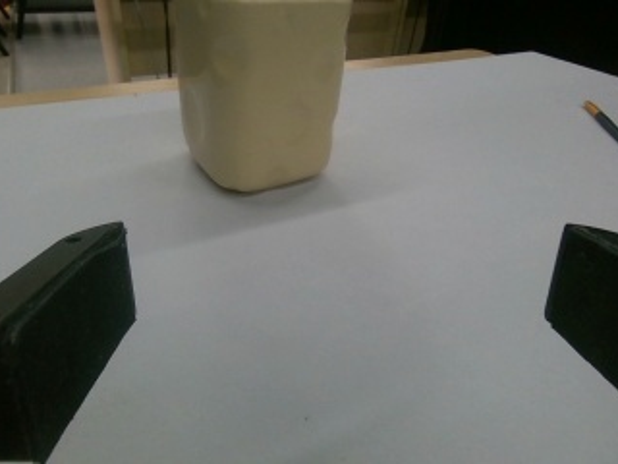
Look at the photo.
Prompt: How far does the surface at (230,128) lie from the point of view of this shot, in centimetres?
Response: 23 centimetres

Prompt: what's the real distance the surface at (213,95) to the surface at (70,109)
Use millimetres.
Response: 204 millimetres

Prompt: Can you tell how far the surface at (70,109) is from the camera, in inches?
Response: 14 inches

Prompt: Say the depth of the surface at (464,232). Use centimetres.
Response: 26 centimetres

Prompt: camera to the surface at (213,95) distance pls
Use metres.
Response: 0.23 metres

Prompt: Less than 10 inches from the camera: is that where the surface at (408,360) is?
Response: Yes

